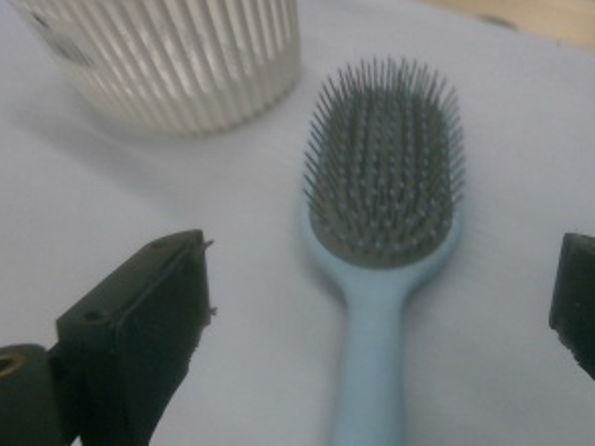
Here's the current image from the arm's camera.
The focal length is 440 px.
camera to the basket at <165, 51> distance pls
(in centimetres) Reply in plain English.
The estimated depth of the basket at <165, 51> from the camera is 20.2 cm.
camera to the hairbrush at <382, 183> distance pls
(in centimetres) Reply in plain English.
The estimated depth of the hairbrush at <382, 183> from the camera is 17.5 cm.
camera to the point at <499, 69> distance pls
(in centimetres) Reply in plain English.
The estimated depth of the point at <499, 69> from the camera is 25.6 cm.
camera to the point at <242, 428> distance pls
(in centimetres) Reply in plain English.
The estimated depth of the point at <242, 428> from the camera is 16.7 cm.
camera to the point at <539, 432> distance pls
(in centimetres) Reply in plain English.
The estimated depth of the point at <539, 432> from the camera is 15.1 cm.
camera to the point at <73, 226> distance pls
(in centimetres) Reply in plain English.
The estimated depth of the point at <73, 226> from the camera is 23.0 cm.
